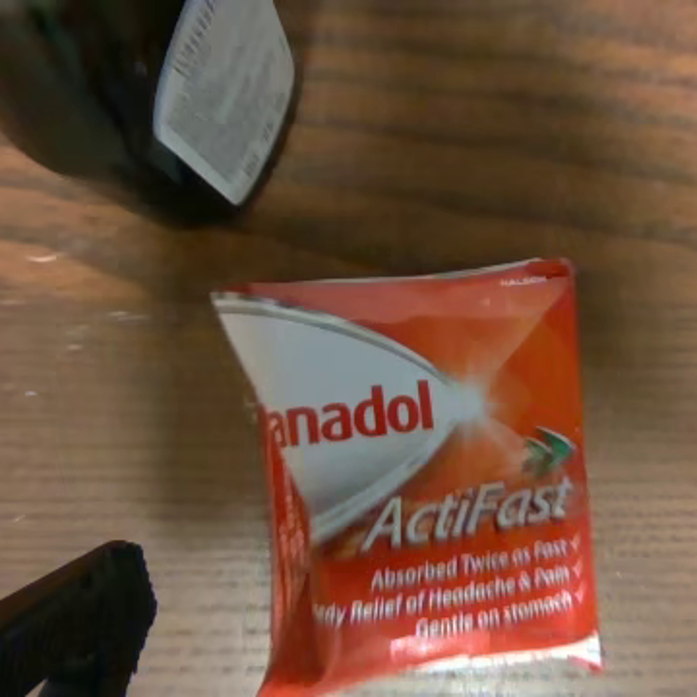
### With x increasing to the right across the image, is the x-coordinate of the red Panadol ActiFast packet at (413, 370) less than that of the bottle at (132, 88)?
no

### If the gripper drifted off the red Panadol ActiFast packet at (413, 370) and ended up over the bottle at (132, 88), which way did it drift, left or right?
left

